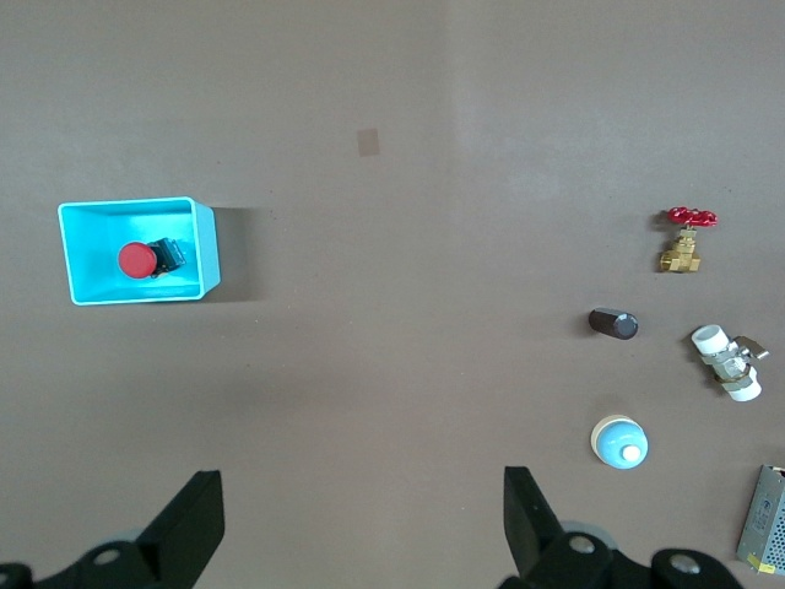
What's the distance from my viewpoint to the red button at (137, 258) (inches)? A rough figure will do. Depth: 19 inches.
